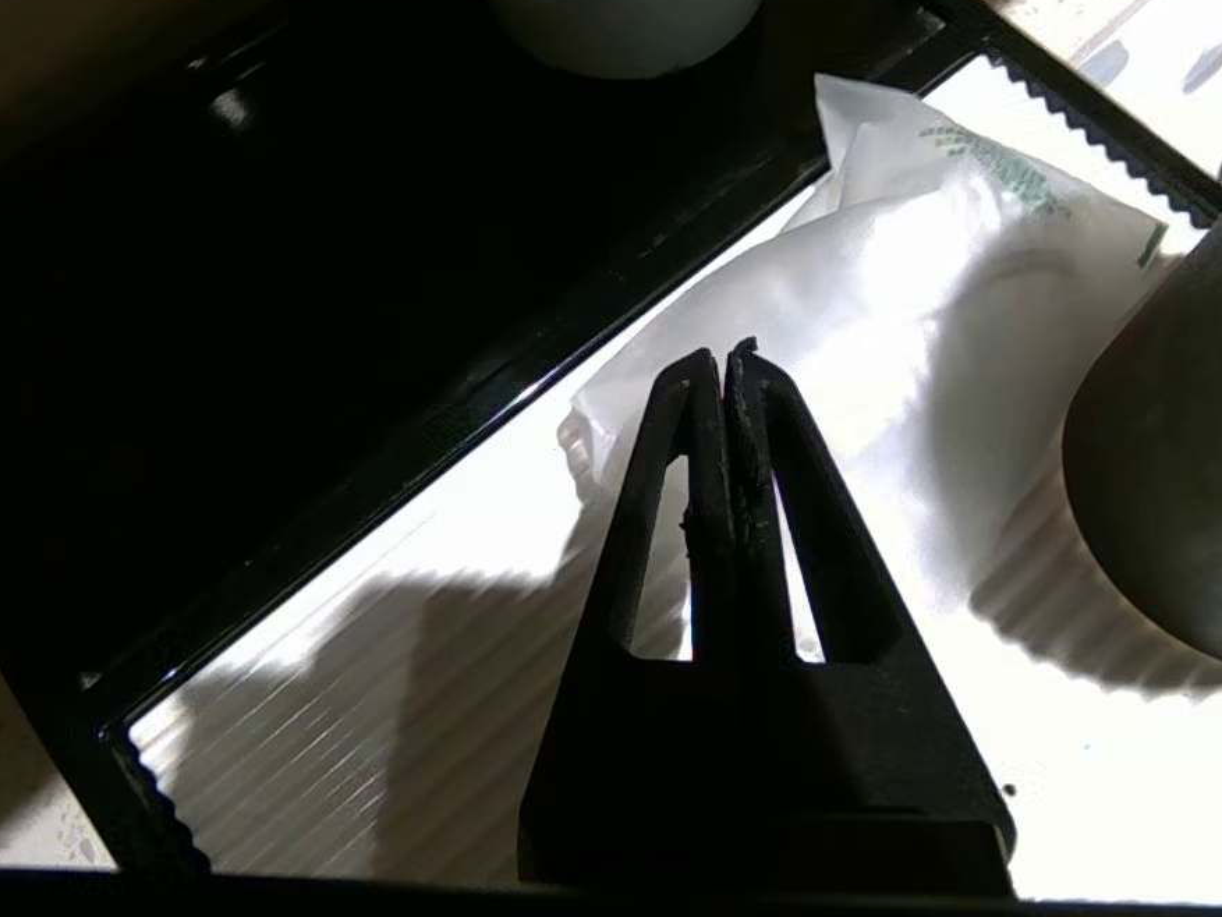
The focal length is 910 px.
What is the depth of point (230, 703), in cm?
13.8
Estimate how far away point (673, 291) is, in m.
0.160
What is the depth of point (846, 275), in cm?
14.1
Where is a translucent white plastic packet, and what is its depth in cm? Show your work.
Pixel: (939, 294)
Edge pixels: (714, 273), (1057, 456)
Apparent size = √((1057 − 714)² + (456 − 273)²) = 389 px
Actual size ≈ 6.3 cm
Distance = focal length × actual size / apparent size = 910 × 6.3 / 389 = 14.7 cm
